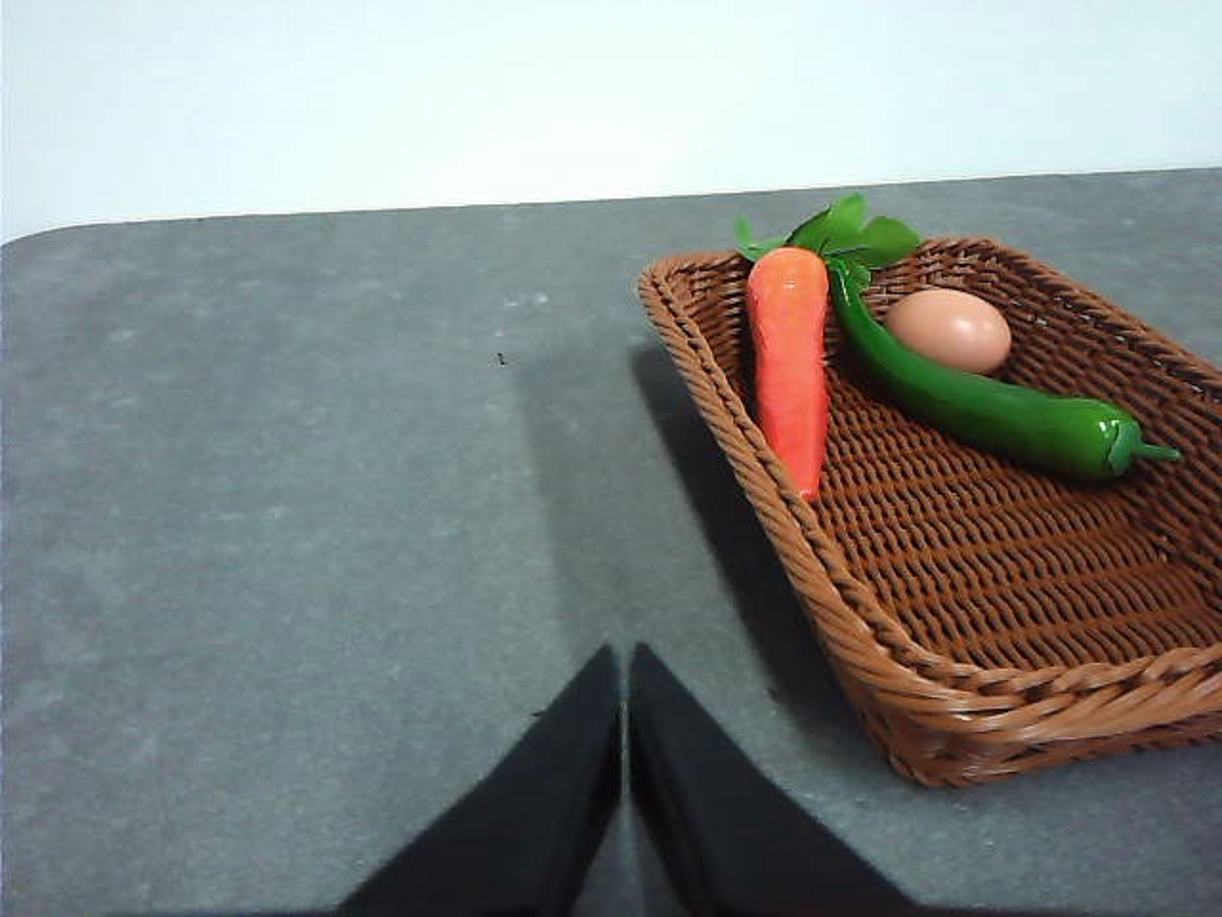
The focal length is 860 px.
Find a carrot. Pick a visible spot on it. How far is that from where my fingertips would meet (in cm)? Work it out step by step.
Where the fingertips would meet: pixel (632, 668), depth ≈ 12.3 cm
Carrot: pixel (793, 365), depth ≈ 36.2 cm
Ahead = object depth - fingertip depth = 36.2 - 12.3 = 23.9 cm
Right of the fingertips ≈ 6.9 cm
Down from the fingertips ≈ -6.9 cm
Total distance = sqrt(ahead^2 + right^2 + down^2) = sqrt(23.9^2 + 6.9^2 + (-6.9)^2) = 25.8 cm
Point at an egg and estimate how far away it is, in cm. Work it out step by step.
Pixel: (949, 331)
Edges: (899, 300), (1006, 354)
Size in the image = sqrt((1006 - 899)^2 + (354 - 300)^2) = 120 px
Physical size ≈ 5.5 cm
Distance = focal length * physical size / size in the image = 860 * 5.5 / 120 = 39.4 cm
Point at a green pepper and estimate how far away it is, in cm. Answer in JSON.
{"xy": [993, 409], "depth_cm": 35.8}
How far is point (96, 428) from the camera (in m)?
0.415
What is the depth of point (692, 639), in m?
0.299
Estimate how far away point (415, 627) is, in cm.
30.3
